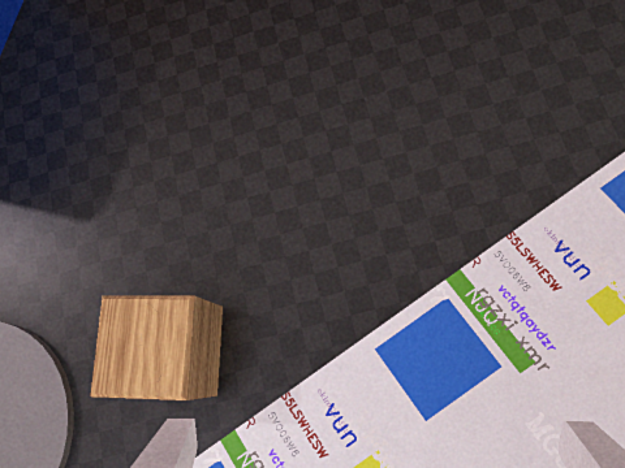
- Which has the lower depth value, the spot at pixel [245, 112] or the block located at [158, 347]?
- The block located at [158, 347], it seems.
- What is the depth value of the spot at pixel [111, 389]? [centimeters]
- Approximately 17 centimeters.
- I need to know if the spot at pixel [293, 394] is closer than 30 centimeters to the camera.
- yes
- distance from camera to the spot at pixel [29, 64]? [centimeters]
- The camera is 25 centimeters from the spot at pixel [29, 64].
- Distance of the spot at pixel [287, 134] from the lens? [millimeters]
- Estimated at 219 millimeters.
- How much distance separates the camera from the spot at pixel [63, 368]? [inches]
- 8 inches.
